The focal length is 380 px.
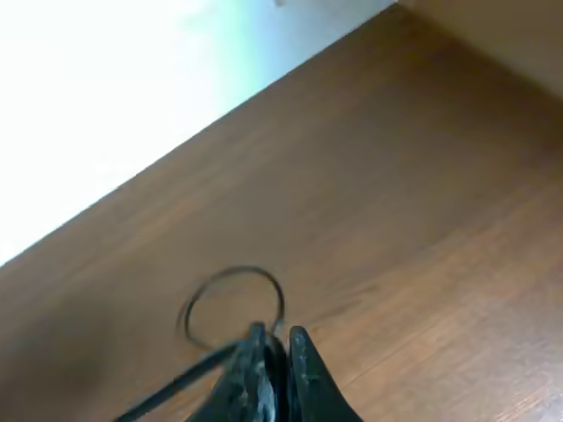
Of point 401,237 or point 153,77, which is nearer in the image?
point 401,237

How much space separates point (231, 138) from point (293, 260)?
10.54 inches

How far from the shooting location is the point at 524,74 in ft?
1.89

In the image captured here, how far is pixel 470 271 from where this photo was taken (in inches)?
18.47

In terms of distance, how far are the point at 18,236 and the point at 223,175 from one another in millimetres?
378

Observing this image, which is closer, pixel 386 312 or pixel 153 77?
pixel 386 312

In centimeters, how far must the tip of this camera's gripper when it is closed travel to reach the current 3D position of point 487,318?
43.0

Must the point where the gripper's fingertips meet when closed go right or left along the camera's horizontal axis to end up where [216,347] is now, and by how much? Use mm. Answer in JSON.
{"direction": "left", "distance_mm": 88}

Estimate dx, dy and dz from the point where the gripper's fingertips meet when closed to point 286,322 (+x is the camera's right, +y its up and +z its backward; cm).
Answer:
(0.7, -11.3, -40.8)

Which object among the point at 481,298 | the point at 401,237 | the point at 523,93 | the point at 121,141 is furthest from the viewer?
the point at 121,141

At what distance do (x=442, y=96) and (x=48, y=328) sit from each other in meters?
0.73

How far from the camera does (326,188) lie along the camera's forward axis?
582mm

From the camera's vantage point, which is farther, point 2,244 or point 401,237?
point 2,244

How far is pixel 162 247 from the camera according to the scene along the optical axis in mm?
615

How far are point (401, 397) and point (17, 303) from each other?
2.064ft

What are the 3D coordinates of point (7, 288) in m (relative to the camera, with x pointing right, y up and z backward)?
(-0.482, -0.137, -0.666)

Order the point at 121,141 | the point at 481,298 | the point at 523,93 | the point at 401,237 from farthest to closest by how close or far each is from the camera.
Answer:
the point at 121,141 → the point at 523,93 → the point at 401,237 → the point at 481,298

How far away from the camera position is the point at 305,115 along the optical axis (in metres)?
0.66

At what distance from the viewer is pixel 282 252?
552mm

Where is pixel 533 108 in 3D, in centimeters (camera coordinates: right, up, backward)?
(36.7, 15.0, -54.8)

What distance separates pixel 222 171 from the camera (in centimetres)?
65.4

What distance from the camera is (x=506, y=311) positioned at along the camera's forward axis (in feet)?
1.44

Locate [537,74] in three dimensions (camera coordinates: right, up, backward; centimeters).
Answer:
(38.3, 20.4, -56.1)

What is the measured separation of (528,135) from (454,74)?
0.16 m

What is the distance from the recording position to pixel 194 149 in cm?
69.9

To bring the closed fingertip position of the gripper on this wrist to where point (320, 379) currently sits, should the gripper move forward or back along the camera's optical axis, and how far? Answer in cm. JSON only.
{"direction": "back", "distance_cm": 2.9}

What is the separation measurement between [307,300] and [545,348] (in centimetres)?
27.3
